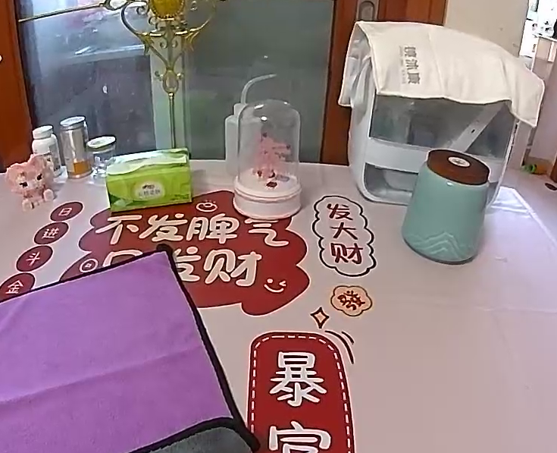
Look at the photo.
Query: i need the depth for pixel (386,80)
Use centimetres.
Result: 63.1
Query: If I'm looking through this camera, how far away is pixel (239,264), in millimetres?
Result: 600
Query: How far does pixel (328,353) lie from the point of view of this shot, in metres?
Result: 0.471
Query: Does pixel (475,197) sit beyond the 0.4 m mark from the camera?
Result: yes
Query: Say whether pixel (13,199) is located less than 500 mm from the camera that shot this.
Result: no
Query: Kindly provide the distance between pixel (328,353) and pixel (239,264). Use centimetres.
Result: 18.5
